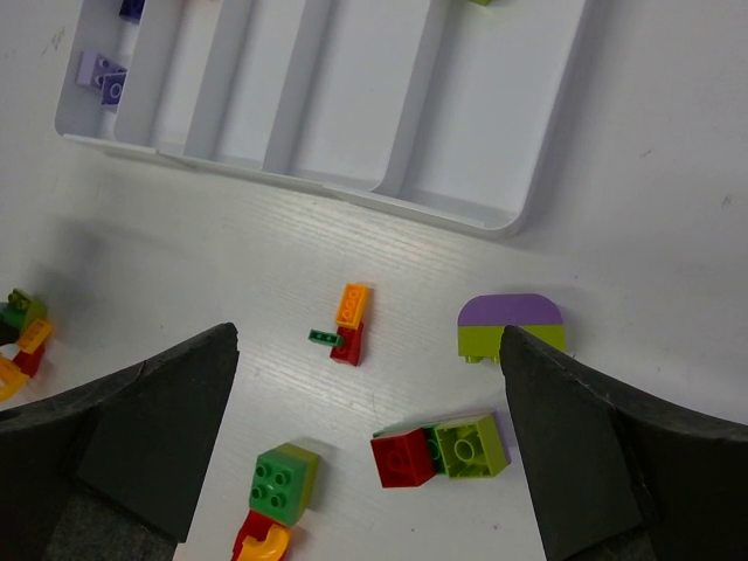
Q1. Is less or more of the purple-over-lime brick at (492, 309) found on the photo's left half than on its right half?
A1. Less.

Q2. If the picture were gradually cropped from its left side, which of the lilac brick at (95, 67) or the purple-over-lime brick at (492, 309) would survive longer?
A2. The purple-over-lime brick.

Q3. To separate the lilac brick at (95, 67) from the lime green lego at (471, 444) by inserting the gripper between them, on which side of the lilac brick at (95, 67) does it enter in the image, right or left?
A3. Right.

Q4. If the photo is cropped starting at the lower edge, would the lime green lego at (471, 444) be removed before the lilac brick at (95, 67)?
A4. Yes.

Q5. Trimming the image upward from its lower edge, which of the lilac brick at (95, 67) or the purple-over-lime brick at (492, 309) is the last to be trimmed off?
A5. The lilac brick.

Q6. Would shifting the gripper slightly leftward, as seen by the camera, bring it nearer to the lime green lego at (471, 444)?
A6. No.

